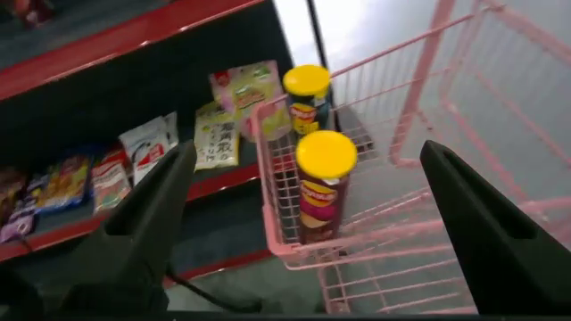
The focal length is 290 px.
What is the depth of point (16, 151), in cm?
94.8
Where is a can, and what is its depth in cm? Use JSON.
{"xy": [306, 79], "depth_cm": 43.2}
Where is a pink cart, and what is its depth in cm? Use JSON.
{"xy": [465, 88], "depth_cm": 129.8}
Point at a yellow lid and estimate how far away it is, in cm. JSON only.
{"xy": [326, 151], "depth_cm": 32.9}
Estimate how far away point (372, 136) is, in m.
1.272
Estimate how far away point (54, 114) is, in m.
0.871
